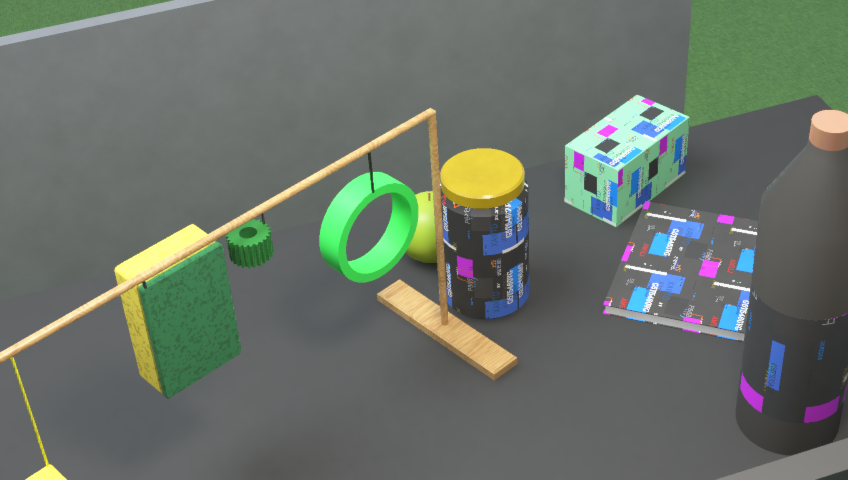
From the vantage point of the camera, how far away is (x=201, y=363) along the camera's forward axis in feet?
3.631

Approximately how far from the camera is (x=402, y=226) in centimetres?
122.5

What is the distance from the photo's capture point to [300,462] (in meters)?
1.209

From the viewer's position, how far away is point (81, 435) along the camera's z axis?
4.096 ft

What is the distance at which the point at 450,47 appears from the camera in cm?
179.0

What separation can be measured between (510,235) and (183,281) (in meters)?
0.343

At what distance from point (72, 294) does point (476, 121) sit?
2.193 ft

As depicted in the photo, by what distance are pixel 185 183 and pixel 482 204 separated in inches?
25.19

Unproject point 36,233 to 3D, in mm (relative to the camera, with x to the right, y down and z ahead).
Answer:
(-484, -8, 1749)

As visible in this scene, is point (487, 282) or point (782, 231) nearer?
point (782, 231)

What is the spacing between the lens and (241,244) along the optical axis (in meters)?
1.068

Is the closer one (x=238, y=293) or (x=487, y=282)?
(x=487, y=282)

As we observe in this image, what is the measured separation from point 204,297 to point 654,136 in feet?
1.825

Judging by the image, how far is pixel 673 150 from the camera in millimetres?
1457

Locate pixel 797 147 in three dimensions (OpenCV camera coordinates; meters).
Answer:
(0.406, -0.101, 1.525)

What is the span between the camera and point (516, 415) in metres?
1.238

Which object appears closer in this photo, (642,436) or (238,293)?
(642,436)
